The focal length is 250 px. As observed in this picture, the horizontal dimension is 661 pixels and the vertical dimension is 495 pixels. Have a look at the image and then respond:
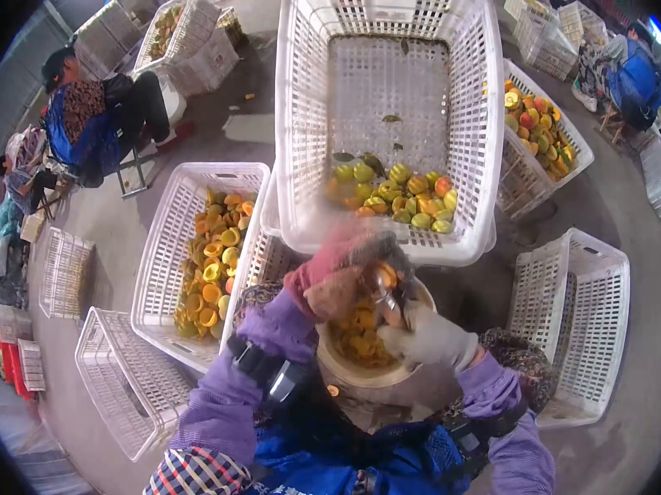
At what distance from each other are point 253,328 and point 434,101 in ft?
2.068

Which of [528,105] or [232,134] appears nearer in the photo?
[528,105]

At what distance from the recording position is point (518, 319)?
1.980 ft

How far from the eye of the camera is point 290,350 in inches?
10.93

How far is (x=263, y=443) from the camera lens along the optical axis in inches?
11.52

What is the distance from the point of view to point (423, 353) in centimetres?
25.4

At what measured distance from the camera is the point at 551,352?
36.3 centimetres

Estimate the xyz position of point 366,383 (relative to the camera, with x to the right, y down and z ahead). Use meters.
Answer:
(0.072, 0.280, 0.465)

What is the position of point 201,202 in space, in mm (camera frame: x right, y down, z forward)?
(-450, -156, 792)

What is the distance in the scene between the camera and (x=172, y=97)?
958 millimetres

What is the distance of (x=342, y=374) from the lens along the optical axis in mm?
494

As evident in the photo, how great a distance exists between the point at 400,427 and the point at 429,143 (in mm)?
637

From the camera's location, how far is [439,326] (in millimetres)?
259

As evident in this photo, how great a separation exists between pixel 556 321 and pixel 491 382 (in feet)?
1.165

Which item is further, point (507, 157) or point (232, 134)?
point (232, 134)

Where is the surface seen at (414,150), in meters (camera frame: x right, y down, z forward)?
(0.212, -0.249, 0.588)

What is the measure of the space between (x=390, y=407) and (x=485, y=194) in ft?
2.083

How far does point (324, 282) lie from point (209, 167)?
54.4 centimetres

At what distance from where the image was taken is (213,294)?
63.4cm

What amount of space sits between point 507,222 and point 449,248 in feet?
1.651
